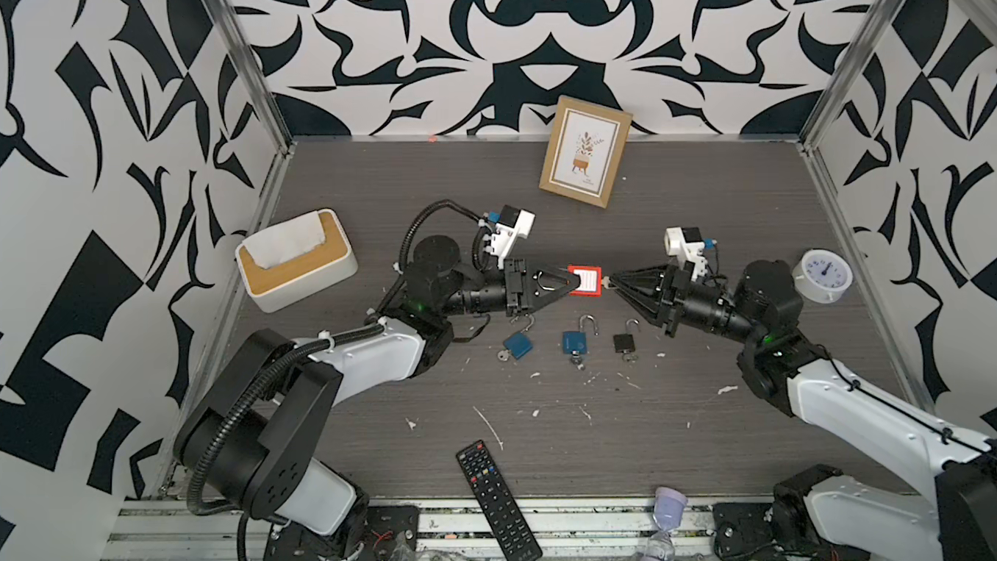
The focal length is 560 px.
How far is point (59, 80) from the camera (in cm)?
67.6
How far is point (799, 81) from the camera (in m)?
1.181
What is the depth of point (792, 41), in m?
1.109
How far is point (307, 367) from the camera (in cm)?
47.1
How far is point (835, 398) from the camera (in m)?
0.564
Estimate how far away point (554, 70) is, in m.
1.150
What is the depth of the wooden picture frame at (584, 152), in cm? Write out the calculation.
Opposite edges: (546, 143), (622, 162)
Real size ≈ 15.3 cm
Size in the image = sqrt((622 - 546)^2 + (162 - 143)^2) = 78 px
Distance = focal length * real size / size in the image = 560 * 15.3 / 78 = 109.8 cm
